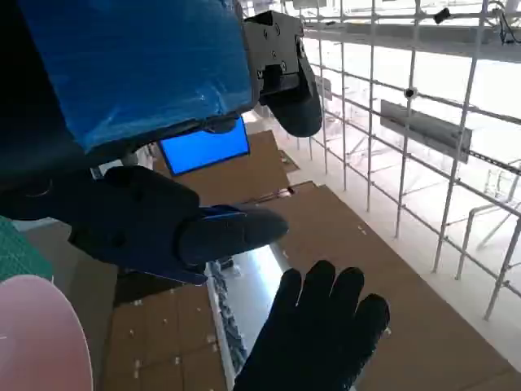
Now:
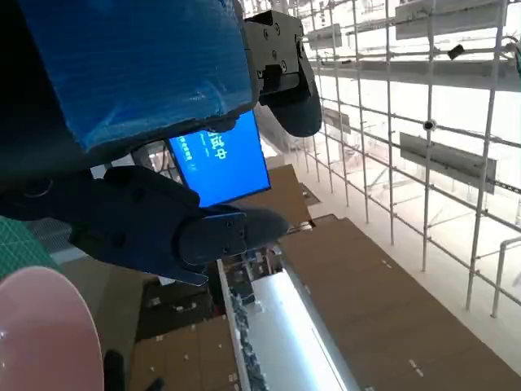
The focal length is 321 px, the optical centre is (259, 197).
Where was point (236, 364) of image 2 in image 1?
[214, 326]
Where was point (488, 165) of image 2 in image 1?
[464, 135]
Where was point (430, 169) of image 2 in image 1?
[408, 138]
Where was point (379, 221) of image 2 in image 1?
[357, 188]
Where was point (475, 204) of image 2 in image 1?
[448, 173]
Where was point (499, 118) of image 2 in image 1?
[479, 87]
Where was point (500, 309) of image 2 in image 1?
[463, 272]
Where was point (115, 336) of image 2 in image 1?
[92, 301]
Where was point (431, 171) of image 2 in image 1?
[410, 140]
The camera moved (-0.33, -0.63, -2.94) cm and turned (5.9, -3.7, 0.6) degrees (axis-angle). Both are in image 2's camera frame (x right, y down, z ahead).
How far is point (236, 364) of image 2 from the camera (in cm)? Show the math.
In image 1: (214, 326)
Lens distortion: small
Without the rotation = (214, 326) rotated by (-5.9, 3.7, -0.6) degrees = (235, 366)
Disparity in y = 366 - 364 = 2 px, too small to triangulate
Depth ≈ 250.3 cm
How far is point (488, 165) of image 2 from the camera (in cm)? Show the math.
In image 1: (464, 135)
Lens distortion: small
Without the rotation = (464, 135) rotated by (-5.9, 3.7, -0.6) degrees = (491, 164)
Disparity in x = 491 - 488 = 3 px, too small to triangulate
Depth ≈ 277.7 cm
